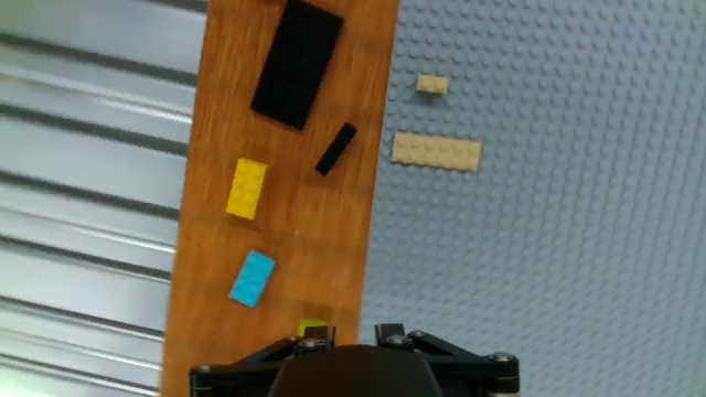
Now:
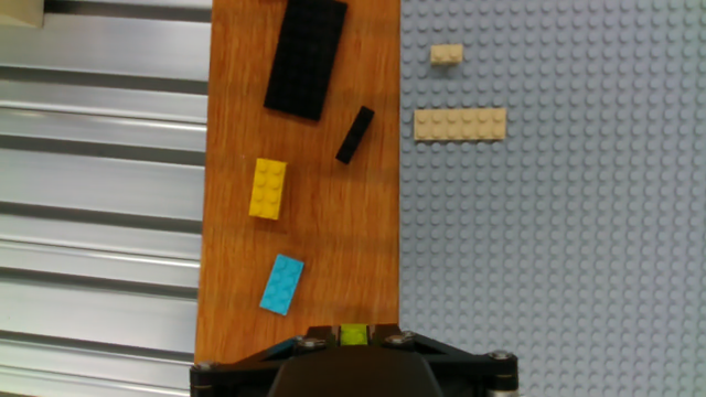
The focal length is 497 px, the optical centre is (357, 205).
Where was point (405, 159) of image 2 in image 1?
[381, 177]
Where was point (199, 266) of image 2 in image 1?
[172, 252]
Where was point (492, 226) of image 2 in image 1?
[454, 248]
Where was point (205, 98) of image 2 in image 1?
[193, 91]
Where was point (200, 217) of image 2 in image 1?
[177, 206]
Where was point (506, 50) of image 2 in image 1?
[490, 87]
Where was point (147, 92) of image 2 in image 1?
[135, 77]
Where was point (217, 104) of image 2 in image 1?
[205, 99]
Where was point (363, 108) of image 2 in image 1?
[346, 125]
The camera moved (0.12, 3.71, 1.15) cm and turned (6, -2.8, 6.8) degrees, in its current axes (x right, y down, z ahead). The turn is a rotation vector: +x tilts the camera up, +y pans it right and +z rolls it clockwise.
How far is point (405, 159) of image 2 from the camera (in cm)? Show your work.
In image 1: (381, 177)
Lens distortion: small
With the camera's turn undone = (381, 177) rotated by (-6, 2.8, -6.8) degrees = (405, 225)
Disparity in y = 225 - 159 = 66 px
Pixels from centre = 225 - 205 = 20 px
Depth = (focal length × move down - pixels from centre × move ahead) / disparity = (497 × 3.71 - 20 × 1.15) / 66 = (1843.87 - 23) / 66 = 1820.87 / 66 = 27.6 cm
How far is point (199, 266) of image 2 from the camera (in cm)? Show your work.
In image 1: (172, 252)
Lens distortion: small
With the camera's turn undone = (172, 252) rotated by (-6, 2.8, -6.8) degrees = (206, 324)
Disparity in y = 324 - 266 = 58 px
Pixels from centre = 324 - 205 = 119 px
Depth = (focal length × move down - pixels from centre × move ahead) / disparity = (497 × 3.71 - 119 × 1.15) / 58 = (1843.87 - 136.85) / 58 = 1707.02 / 58 = 29.4 cm
